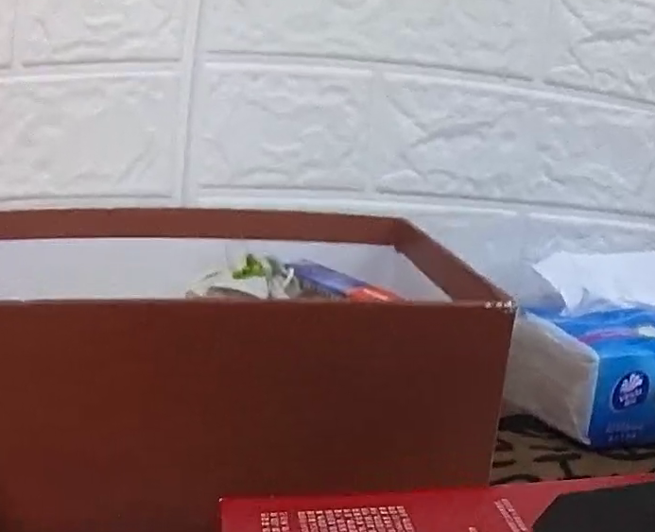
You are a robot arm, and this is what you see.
Compute the depth of pixel (x=329, y=282) in camera coordinates.
=> 14.2 inches
Depth to pixel (x=614, y=403), please.
=> 12.8 inches
Who's closer to the camera, pixel (x=400, y=206) or pixel (x=225, y=428)?
=> pixel (x=225, y=428)
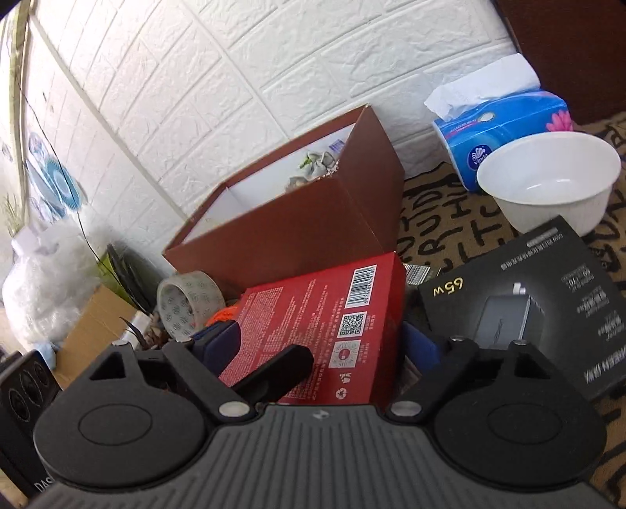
Compute the depth of pixel (x=128, y=228) in camera coordinates.
=> 27.5 inches
Depth to pixel (x=452, y=378), please.
=> 2.7 inches
Who's closer to the camera, pixel (x=103, y=157) or pixel (x=324, y=189)?
=> pixel (x=324, y=189)
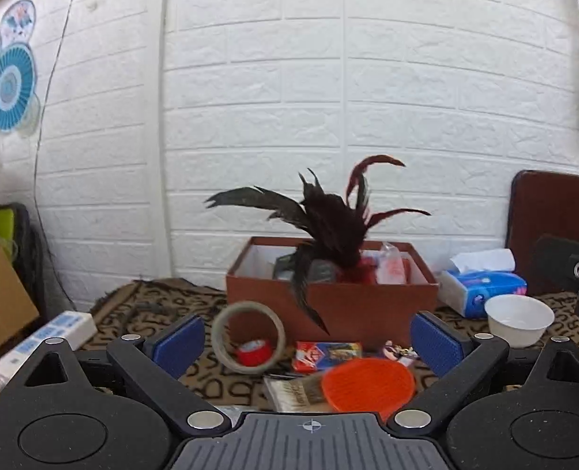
Compute the depth of pixel (x=207, y=391) in camera coordinates.
=> 15.2 inches
Depth to pixel (x=468, y=261), please.
=> 21.8 inches
Who's closer to the camera, pixel (x=565, y=367) or pixel (x=120, y=92)?
=> pixel (x=565, y=367)
